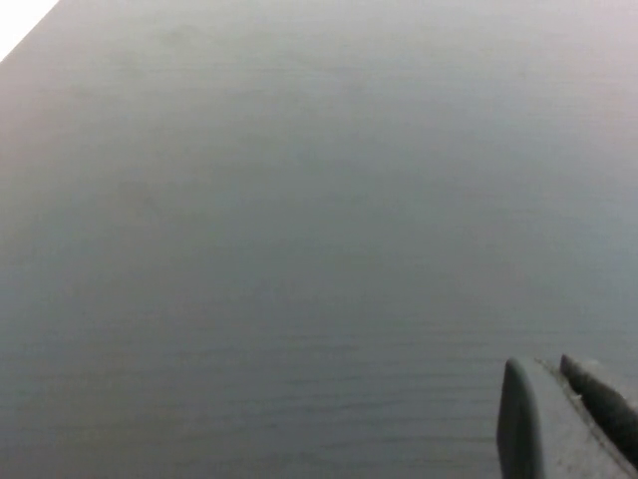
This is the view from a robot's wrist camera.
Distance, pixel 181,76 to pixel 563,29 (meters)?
That's roughly 0.208 m.
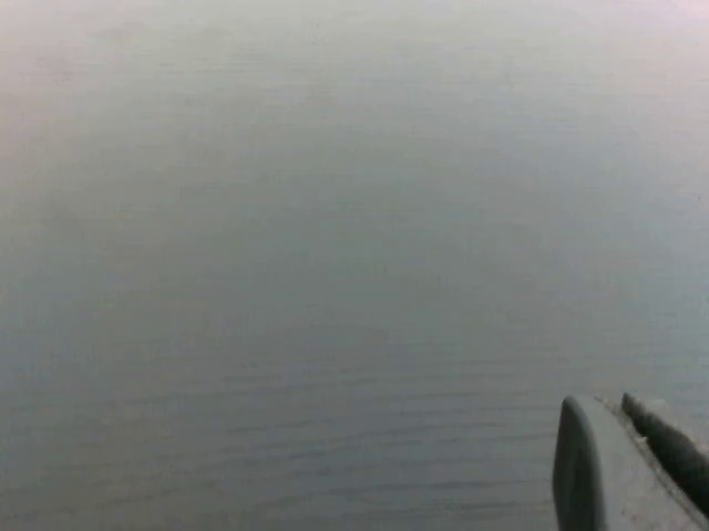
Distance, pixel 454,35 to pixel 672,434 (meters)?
That's roughly 0.264 m.
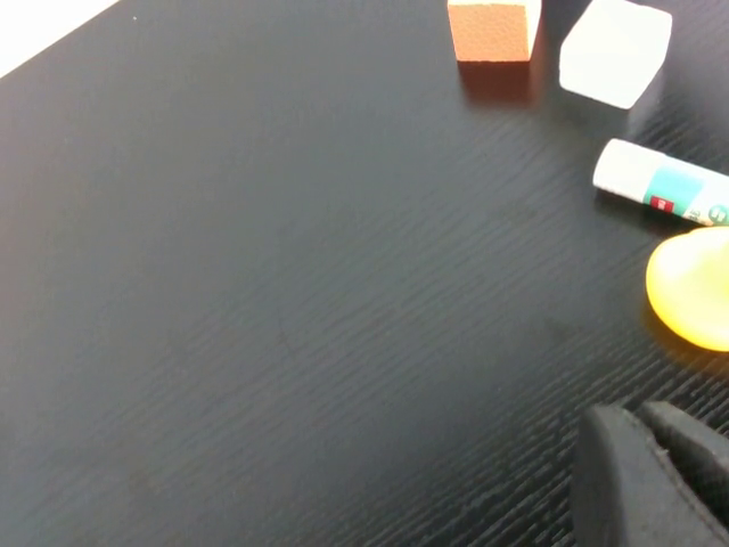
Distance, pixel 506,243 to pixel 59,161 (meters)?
That's roughly 0.269 m.
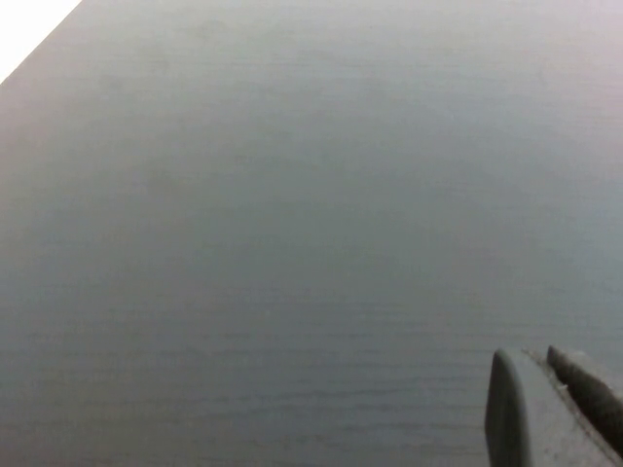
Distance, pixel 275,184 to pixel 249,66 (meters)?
That's roughly 0.107 m.
